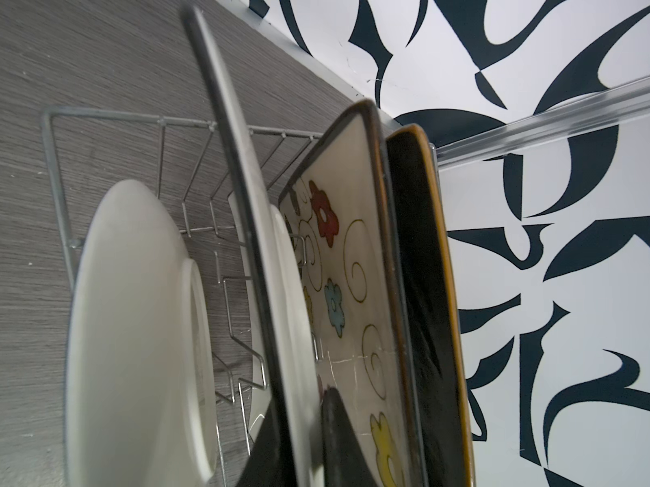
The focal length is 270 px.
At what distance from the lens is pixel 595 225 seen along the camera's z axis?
1.346 ft

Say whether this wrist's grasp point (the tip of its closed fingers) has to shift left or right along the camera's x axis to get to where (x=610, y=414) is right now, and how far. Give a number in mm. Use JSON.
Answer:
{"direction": "right", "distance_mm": 361}

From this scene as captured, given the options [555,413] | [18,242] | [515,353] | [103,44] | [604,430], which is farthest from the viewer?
[515,353]

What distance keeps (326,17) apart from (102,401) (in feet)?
1.321

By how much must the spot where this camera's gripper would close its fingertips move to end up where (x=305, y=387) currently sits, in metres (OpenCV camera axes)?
(0.002, -0.014, -0.019)

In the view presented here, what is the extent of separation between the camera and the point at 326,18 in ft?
1.103

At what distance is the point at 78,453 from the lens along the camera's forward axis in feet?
0.205

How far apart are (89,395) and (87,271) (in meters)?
0.033

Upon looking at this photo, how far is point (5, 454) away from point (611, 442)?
60.7cm

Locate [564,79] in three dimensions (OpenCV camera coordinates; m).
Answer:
(0.324, -0.208, 0.400)

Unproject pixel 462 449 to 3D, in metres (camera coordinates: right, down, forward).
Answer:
(0.064, 0.090, 0.131)

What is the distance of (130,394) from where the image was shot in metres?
0.079

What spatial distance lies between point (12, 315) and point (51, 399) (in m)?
0.064

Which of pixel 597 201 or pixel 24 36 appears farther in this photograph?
pixel 597 201

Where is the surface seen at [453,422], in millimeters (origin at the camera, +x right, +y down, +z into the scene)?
(61, 81, 135)

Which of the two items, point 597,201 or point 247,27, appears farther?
point 597,201

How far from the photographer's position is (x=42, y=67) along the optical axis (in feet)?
0.626

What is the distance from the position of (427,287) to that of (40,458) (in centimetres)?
28.9

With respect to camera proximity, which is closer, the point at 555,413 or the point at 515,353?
the point at 555,413

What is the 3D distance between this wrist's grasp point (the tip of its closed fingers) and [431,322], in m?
0.076

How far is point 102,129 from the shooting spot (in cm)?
21.3

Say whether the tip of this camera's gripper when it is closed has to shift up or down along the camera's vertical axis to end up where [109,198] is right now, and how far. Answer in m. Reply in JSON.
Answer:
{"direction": "up", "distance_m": 0.068}

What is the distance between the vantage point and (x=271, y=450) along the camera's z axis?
60 millimetres

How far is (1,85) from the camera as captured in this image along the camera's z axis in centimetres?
17.7

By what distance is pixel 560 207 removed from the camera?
0.441 m

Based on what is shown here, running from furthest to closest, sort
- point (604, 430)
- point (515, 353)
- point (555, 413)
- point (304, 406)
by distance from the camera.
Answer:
1. point (515, 353)
2. point (555, 413)
3. point (604, 430)
4. point (304, 406)

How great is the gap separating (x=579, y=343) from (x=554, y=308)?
49mm
